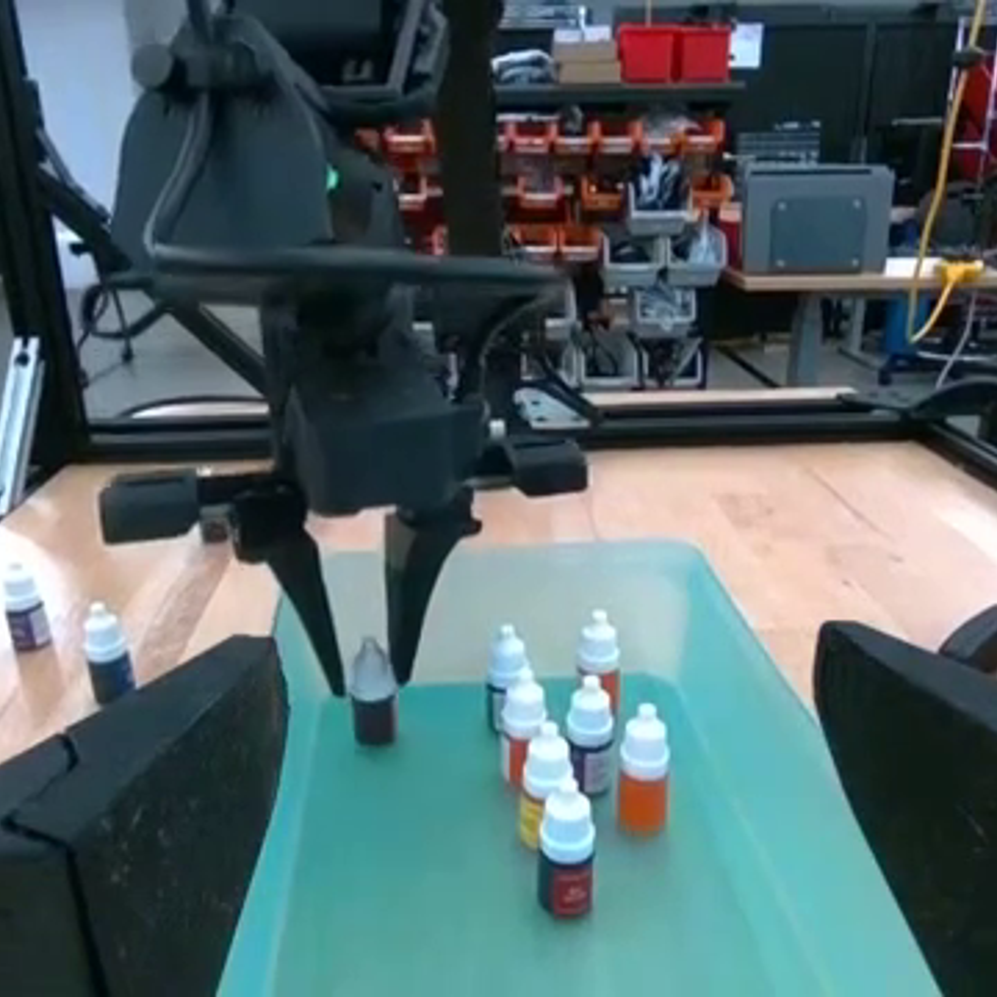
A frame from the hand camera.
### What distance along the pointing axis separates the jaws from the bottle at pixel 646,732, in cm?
17.5 cm

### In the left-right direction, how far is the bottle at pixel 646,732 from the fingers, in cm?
right 5.3 cm

